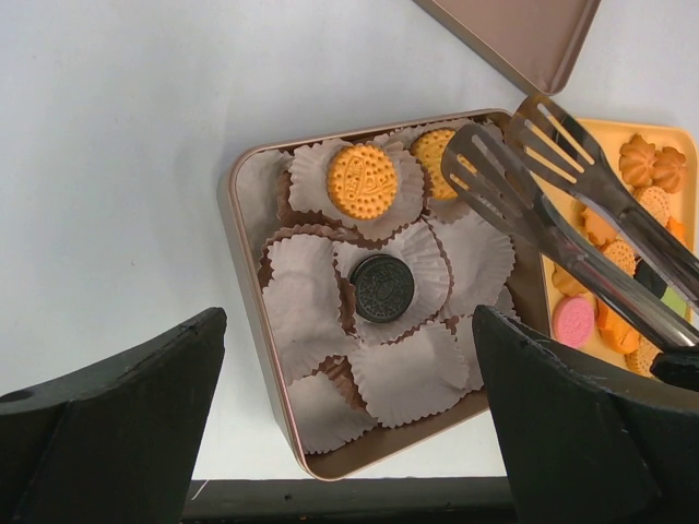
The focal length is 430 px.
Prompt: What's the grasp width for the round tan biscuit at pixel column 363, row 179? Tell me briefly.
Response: Somewhere near 4.7 centimeters.

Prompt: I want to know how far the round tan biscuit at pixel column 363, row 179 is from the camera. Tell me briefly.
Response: Maybe 27.0 centimeters.

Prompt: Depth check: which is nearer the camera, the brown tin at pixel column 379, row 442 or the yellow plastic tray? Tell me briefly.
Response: The brown tin is closest.

